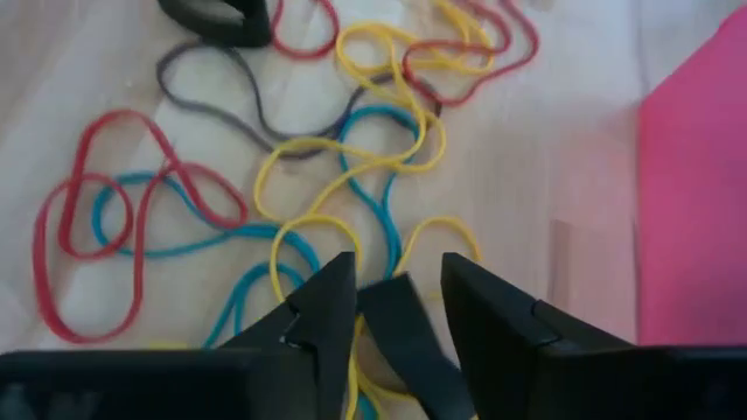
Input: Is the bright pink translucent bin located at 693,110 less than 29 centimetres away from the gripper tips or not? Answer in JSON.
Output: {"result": true}
